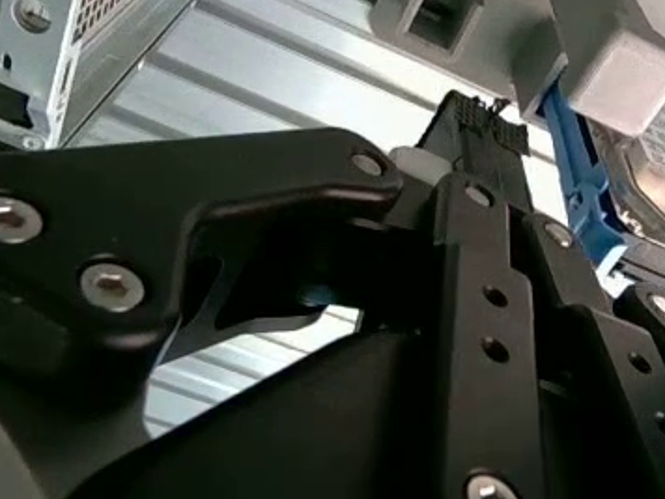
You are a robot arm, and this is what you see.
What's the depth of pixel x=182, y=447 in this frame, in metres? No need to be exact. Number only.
0.07
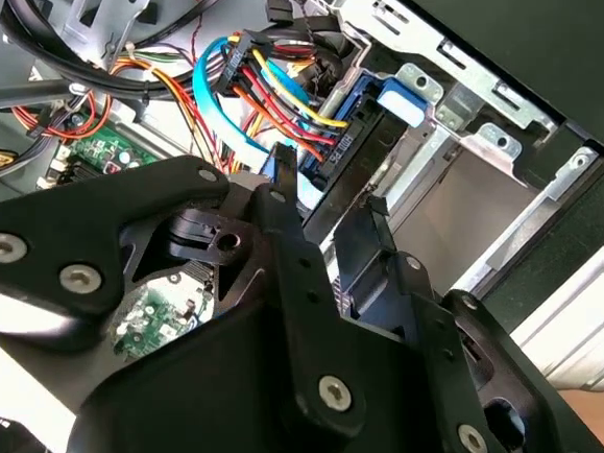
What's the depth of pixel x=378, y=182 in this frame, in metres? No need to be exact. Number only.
0.16
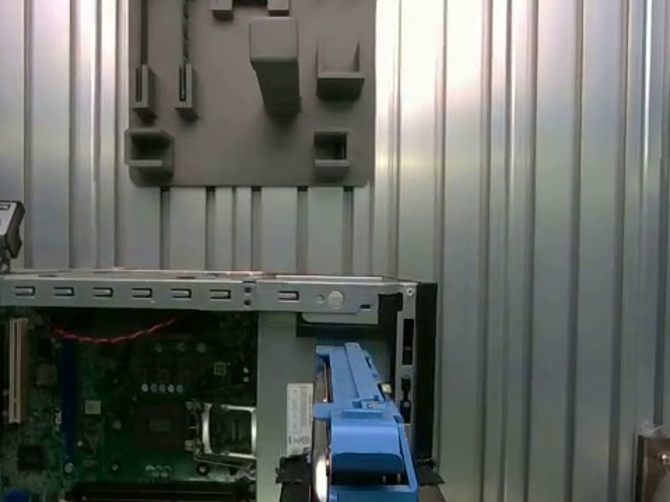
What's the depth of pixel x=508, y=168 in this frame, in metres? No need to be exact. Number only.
0.49
